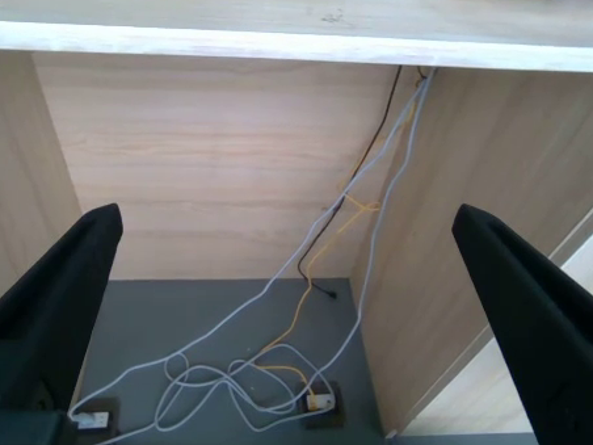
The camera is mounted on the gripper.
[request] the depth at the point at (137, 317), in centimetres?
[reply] 124.1 centimetres
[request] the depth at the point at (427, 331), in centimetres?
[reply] 92.6 centimetres
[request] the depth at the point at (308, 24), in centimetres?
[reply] 29.9 centimetres
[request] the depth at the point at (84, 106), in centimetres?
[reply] 89.0 centimetres
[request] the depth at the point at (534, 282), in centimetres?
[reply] 10.3 centimetres
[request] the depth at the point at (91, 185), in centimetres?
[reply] 104.0 centimetres
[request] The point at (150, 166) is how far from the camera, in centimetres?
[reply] 101.8 centimetres
